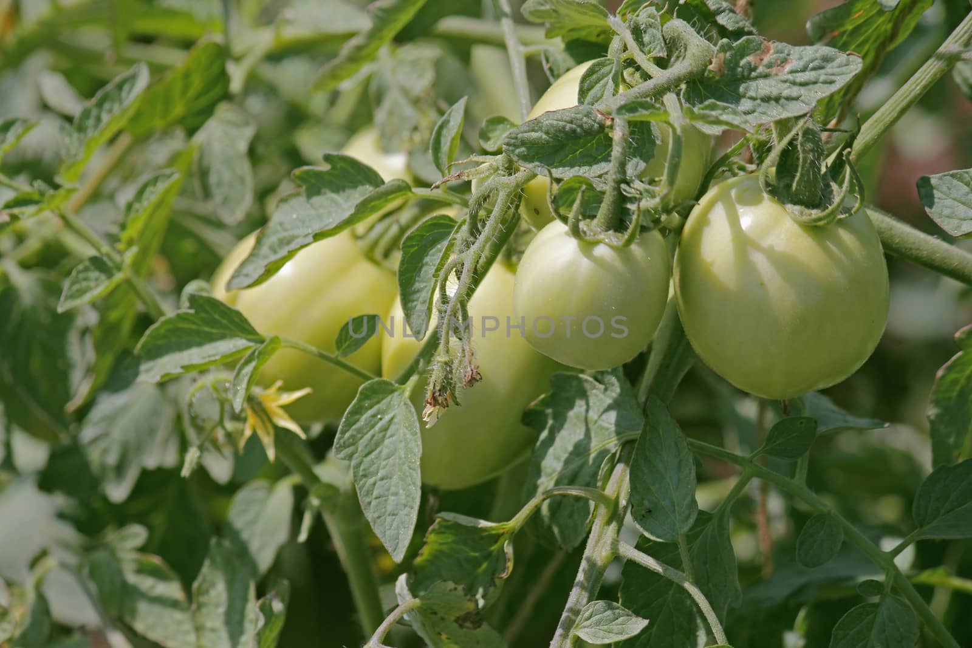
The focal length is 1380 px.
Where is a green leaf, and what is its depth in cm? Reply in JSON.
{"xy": [318, 214], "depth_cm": 40.4}
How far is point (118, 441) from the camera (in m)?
0.508
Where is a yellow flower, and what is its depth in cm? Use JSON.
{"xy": [270, 415], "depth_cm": 42.6}
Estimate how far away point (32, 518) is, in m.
0.527
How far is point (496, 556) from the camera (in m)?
0.393
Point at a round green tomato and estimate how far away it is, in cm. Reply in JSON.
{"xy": [486, 401], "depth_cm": 41.7}
